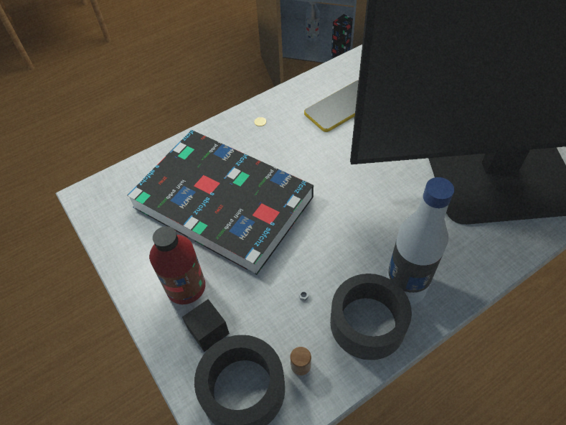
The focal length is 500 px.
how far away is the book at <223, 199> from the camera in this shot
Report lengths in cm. I'd estimate 79.3 cm.
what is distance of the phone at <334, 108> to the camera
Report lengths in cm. 93.9 cm, roughly.
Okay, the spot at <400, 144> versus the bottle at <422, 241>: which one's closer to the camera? I'd say the bottle at <422, 241>.
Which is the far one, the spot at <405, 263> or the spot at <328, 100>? Probably the spot at <328, 100>.
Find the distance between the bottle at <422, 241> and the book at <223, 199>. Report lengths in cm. They're about 33.2 cm apart.
